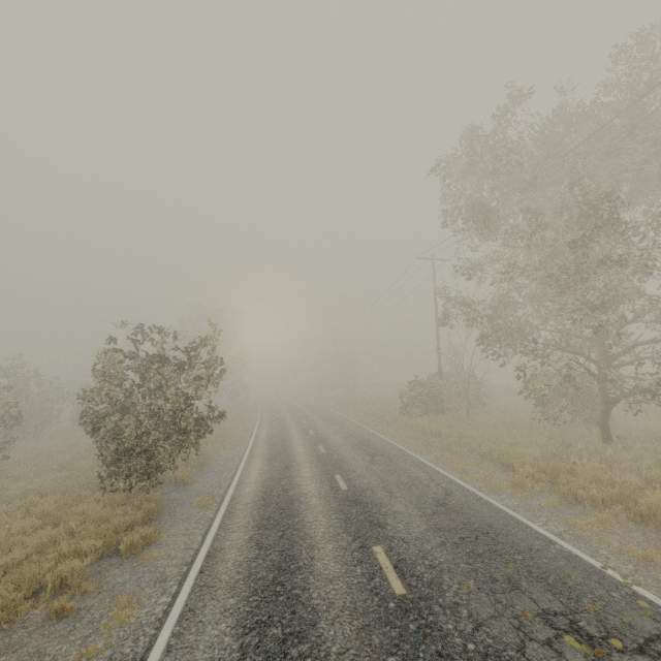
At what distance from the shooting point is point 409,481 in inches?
414

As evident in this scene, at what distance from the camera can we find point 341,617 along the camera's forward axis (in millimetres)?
4871

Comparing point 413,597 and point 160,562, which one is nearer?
point 413,597

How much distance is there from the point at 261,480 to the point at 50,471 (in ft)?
41.1

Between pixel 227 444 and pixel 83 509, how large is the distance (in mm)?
9554

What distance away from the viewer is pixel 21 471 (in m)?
15.4

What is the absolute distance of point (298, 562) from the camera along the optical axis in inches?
252

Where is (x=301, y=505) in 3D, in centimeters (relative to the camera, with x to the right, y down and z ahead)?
(-82, 486, 917)

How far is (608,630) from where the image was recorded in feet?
14.3

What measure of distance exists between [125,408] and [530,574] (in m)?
12.6

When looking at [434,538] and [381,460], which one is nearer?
[434,538]

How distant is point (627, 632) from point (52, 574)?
960 cm

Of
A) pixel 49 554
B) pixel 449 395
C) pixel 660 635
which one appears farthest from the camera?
pixel 449 395

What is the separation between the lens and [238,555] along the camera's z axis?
6.94m

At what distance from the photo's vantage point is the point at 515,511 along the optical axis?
8.34m

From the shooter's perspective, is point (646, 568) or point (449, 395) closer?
point (646, 568)

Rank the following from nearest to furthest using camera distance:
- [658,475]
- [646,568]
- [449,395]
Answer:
[646,568]
[658,475]
[449,395]

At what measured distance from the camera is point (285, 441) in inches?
725

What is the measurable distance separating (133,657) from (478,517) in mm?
7011

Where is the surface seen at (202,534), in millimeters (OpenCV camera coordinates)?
(-3226, 5159, 8359)

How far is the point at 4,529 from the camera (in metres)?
9.55
